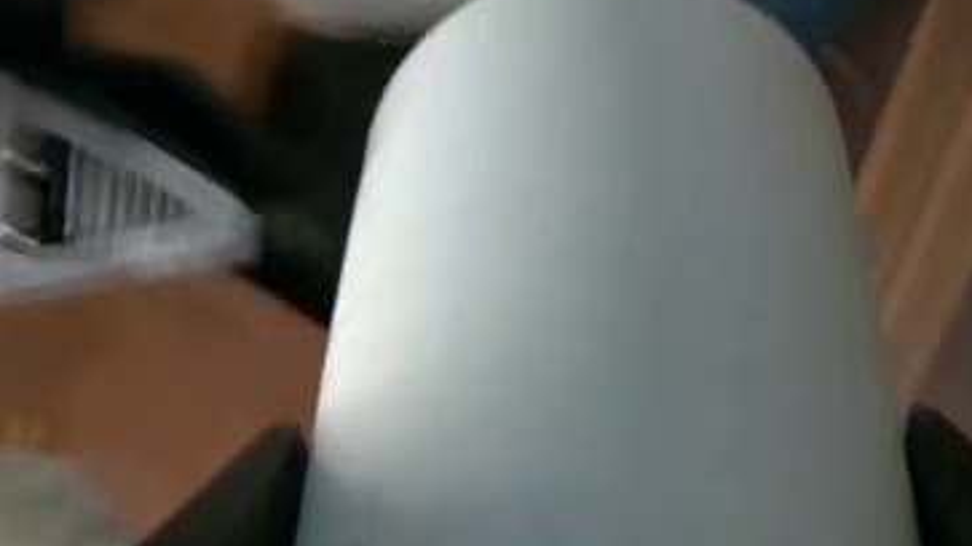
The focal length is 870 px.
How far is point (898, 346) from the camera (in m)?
0.305
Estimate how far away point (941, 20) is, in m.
0.321
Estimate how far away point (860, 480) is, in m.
0.075
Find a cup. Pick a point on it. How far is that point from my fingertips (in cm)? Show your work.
Where the fingertips would meet: pixel (587, 496), depth ≈ 9.5 cm
Cup: pixel (598, 317), depth ≈ 7.6 cm
Ahead = object depth - fingertip depth = 7.6 - 9.5 = -1.9 cm
Right of the fingertips ≈ 0.1 cm
Down from the fingertips ≈ -2.3 cm
Straight-line distance = √(ahead² + right² + down²) = √((-1.9)² + 0.1² + (-2.3)²) = 3.0 cm
